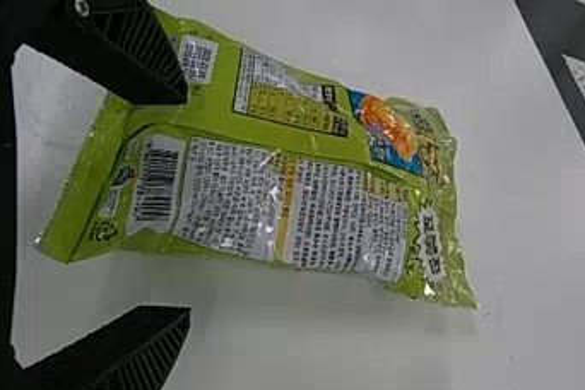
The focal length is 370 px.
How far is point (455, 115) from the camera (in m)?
0.361
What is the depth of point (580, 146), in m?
0.421
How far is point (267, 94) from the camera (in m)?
0.207
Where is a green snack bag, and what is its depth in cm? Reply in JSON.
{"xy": [288, 173], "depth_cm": 19.8}
